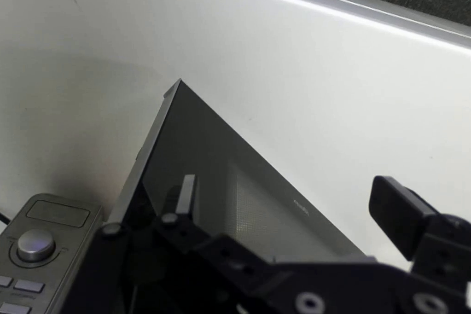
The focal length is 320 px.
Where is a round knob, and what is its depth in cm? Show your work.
Location: (36, 241)
Edge pixels: (36, 229), (36, 261)
Span in the image = 261 − 229 = 32 px
Actual span ≈ 3.1 cm
Depth = focal length × actual span / span in the image = 320 × 3.1 / 32 = 31.0 cm
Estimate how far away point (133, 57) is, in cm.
29.2
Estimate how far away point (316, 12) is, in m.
0.267
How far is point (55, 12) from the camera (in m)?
0.274
